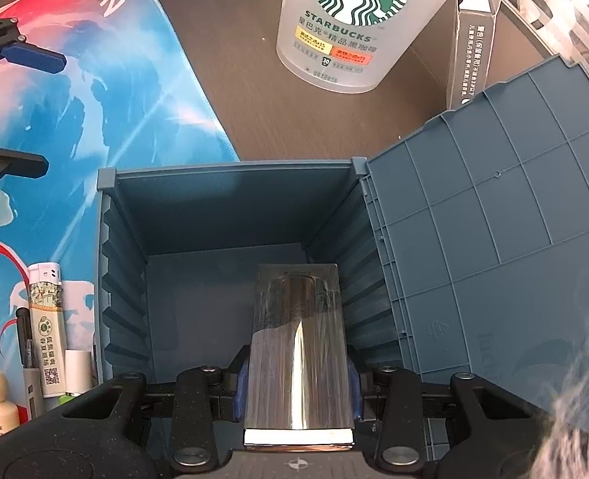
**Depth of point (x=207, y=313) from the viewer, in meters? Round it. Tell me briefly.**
In camera coordinates, point (x=207, y=313) has a depth of 0.20m.

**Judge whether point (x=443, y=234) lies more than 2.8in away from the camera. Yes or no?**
Yes

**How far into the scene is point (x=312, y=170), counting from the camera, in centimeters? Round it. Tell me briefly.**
Point (x=312, y=170) lies at roughly 15cm from the camera.

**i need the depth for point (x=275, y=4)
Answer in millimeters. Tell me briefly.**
Point (x=275, y=4) is at a depth of 346mm.

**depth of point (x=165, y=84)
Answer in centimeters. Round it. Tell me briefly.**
Along the camera's viewing axis, point (x=165, y=84) is 26cm out.

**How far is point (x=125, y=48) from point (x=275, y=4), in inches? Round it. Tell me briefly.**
A straight line from point (x=125, y=48) to point (x=275, y=4) would be 7in long.

